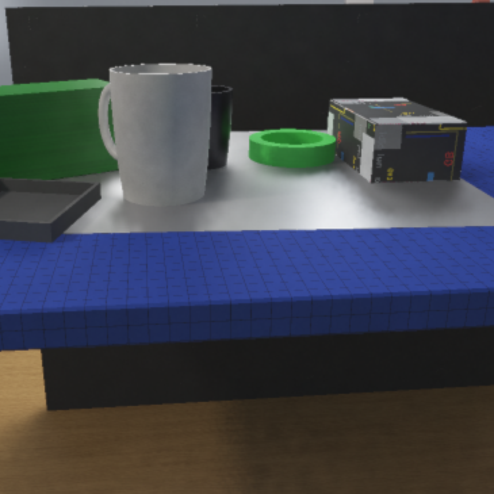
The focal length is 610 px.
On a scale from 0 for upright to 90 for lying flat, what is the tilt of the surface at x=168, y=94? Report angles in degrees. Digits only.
1
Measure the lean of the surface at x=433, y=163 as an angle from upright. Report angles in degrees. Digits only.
0
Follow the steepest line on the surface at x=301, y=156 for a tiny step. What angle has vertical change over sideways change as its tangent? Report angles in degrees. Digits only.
90
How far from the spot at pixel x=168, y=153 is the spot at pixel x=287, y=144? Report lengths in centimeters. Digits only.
27.6
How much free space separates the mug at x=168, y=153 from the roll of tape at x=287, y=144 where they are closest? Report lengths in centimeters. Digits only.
11.5
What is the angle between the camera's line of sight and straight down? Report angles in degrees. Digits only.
68
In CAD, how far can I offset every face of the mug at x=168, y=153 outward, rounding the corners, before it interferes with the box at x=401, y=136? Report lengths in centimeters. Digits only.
17.1
